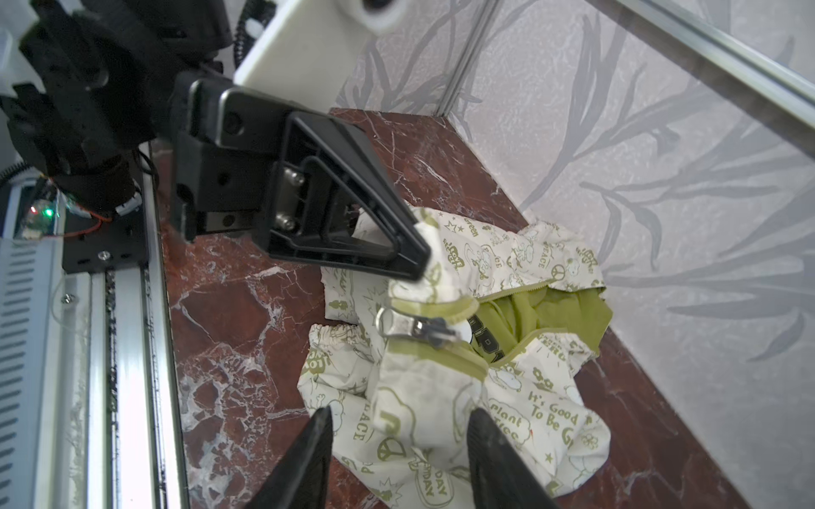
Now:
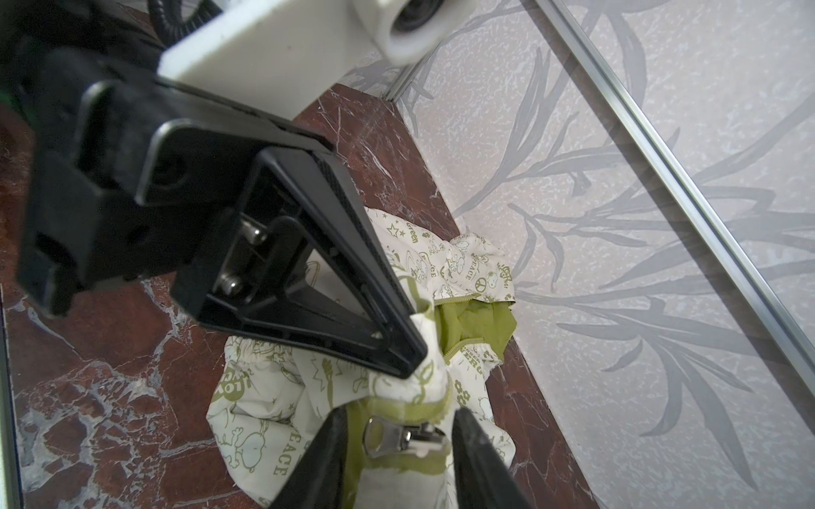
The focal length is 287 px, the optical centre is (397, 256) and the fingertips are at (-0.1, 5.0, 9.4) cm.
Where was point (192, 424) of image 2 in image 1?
[288, 394]
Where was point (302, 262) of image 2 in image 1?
[337, 212]
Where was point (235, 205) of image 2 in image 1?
[279, 156]
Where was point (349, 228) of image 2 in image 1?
[359, 164]
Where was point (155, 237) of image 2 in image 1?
[234, 183]
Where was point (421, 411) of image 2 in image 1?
[436, 311]
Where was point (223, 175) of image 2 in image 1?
[269, 134]
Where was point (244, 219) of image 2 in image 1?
[285, 166]
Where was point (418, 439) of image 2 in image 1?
[429, 328]
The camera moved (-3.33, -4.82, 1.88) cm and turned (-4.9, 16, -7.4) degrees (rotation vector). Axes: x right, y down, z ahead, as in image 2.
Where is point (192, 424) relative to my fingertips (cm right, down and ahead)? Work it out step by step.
In image 1: (288, 394)
Lens distortion: small
Without the rotation = (288, 394) rotated by (4.9, -16, 7.4) degrees = (170, 363)
Shift in y = 363 - 424 = -61 px
Pixels from centre = 363 - 256 = 107 px
Depth = (focal length * move down - pixels from centre * move ahead) / shift = (287 * (-4.82) - 107 * 1.88) / (-61) = (-1383.34 - 201.16) / (-61) = -1584.5 / (-61) = 26.0 cm
Right of the camera ~ -18.6 cm
Down from the camera ~ 14.3 cm
From the fingertips = (right, down, depth) - fingertips = (-18.6, 14.3, 26.0) - (-0.1, 5.0, 9.4) = (-18.5, 9.3, 16.6) cm
If I closed now, would that point be between the fingertips? no
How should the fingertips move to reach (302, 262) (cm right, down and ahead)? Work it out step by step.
In image 1: (337, 212)
Lens distortion: small
Without the rotation = (337, 212) rotated by (4.9, -16, 7.4) degrees = (253, 166)
Shift in y = 166 - 262 = -96 px
Pixels from centre = 166 - 256 = -90 px
Depth = (focal length * move down - pixels from centre * move ahead) / shift = (287 * (-4.82) - (-90) * 1.88) / (-96) = (-1383.34 - (-169.2)) / (-96) = -1214.14 / (-96) = 12.6 cm
Right of the camera = (x - centre x) * depth / focal length = (302 - 397) * 12.6 / 287 = -4.2 cm
Down from the camera = (y - centre y) * depth / focal length = (262 - 256) * 12.6 / 287 = 0.3 cm
From the fingertips = (right, down, depth) - fingertips = (-4.2, 0.3, 12.6) - (-0.1, 5.0, 9.4) = (-4.1, -4.7, 3.2) cm
If I closed now, would that point be between the fingertips? no
